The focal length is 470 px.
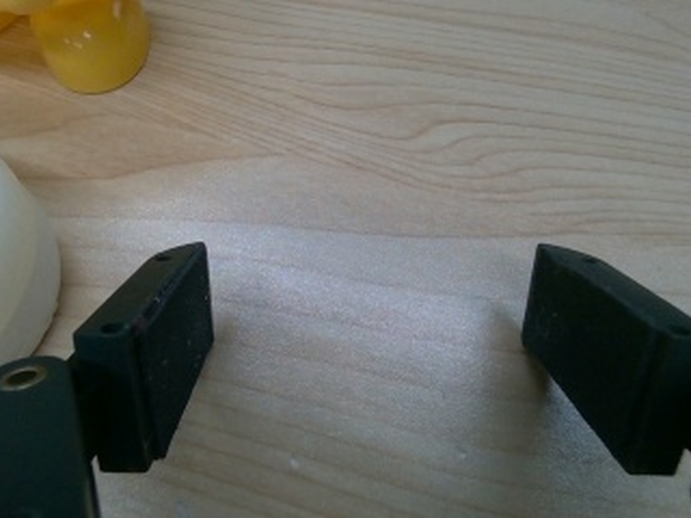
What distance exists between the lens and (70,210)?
118 mm

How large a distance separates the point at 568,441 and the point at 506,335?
0.079ft

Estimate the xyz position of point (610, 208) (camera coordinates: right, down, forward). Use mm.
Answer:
(69, -13, 124)

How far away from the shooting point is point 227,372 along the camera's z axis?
0.10 metres

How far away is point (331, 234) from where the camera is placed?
0.12 meters

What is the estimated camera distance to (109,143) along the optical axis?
5.06 inches

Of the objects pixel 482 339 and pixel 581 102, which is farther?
pixel 581 102

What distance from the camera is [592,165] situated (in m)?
0.13

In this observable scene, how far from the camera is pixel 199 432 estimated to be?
9.4 cm

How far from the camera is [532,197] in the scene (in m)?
0.12

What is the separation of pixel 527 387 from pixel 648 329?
0.04 metres

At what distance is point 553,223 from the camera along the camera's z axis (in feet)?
0.40

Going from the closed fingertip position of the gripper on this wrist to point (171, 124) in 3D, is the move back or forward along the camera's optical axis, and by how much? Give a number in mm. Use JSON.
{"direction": "forward", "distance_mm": 20}

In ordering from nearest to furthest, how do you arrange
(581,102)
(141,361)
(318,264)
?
(141,361) < (318,264) < (581,102)

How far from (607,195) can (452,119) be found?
0.152 ft

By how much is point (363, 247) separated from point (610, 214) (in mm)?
65

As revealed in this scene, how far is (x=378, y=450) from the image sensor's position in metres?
0.09

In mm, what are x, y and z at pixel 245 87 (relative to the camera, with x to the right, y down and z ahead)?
(-30, -52, 140)

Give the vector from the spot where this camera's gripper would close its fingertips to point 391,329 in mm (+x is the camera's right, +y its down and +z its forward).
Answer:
(5, 9, -6)

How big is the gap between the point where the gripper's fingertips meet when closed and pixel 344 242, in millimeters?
12

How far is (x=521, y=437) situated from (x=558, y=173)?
0.07 m

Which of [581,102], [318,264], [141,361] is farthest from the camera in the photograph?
[581,102]

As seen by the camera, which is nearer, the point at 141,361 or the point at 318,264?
the point at 141,361

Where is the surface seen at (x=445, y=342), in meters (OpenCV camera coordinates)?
(0.022, 0.018, 0.105)

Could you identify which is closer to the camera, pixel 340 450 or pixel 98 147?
pixel 340 450

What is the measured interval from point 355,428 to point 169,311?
0.05 m

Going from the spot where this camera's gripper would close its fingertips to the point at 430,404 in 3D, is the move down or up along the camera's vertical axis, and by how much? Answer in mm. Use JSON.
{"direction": "down", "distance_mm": 24}
